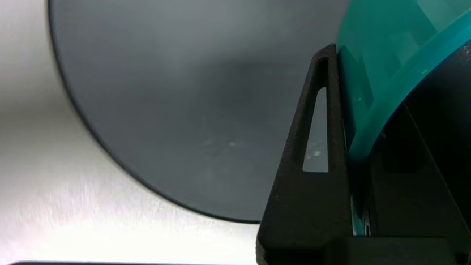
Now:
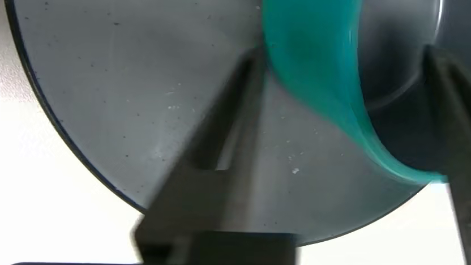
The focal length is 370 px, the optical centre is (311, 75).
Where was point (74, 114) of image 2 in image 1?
[139, 167]
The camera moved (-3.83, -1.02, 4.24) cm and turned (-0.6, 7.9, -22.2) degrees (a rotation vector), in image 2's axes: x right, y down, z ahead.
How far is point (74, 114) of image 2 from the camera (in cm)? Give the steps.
In image 1: (139, 167)
Lens distortion: small
Corrected for the turn = (139, 167) rotated by (0.6, -7.9, 22.2) degrees = (50, 83)
Parallax in y = 83 - 114 = -31 px
Pixels from centre = 83 - 75 = 8 px
Depth = (focal length × move down - pixels from centre × move ahead) / parallax = (370 × (-1.02) - 8 × 4.24) / (-31) = (-377.4 - 33.92) / (-31) = -411.32 / (-31) = 13.3 cm
